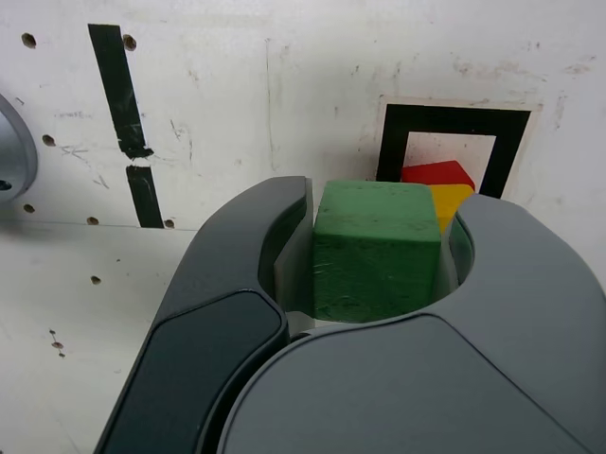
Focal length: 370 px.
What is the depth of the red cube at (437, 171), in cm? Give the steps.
Physical span ≈ 4.6 cm
Edge pixels: (402, 167), (469, 176)
Span in pixels = √((469 - 402)² + (176 - 167)²) = 68 px
Depth = focal length × physical span / span in pixels = 370 × 4.6 / 68 = 25.0 cm
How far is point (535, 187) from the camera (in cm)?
27.7
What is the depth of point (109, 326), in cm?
37.8
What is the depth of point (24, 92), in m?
0.25
